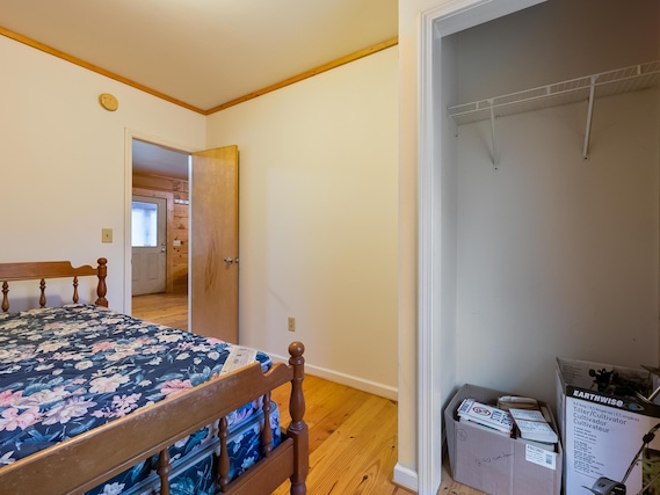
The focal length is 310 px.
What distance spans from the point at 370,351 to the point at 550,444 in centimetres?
111

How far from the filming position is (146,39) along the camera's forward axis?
2.06m

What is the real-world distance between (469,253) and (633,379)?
2.74ft

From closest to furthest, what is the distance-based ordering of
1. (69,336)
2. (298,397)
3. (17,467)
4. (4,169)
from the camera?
(17,467), (298,397), (69,336), (4,169)

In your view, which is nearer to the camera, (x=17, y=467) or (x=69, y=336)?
(x=17, y=467)

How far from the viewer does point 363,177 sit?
2162 mm

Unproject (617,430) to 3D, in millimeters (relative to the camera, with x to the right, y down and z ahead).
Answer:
(1023, 651, 1104)

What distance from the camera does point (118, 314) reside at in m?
1.84

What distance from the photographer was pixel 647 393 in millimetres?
1229

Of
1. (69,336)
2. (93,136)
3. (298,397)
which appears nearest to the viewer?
(298,397)

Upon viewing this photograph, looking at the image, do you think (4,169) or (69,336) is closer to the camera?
(69,336)

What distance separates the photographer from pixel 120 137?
2.50m

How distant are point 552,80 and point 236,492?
6.85 ft

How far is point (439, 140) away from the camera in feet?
4.31

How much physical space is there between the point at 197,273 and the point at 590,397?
292 centimetres

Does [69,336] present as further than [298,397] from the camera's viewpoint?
Yes

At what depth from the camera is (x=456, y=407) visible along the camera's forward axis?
153cm

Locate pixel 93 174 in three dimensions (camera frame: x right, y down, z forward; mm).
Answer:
(-1780, -551, 2365)

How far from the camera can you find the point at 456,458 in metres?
1.38

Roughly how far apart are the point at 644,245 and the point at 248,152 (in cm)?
265

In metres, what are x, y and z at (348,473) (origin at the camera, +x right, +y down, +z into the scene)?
(0.09, 1.03, 1.43)

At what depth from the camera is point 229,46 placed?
2.12 meters

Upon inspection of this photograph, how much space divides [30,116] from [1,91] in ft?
0.58
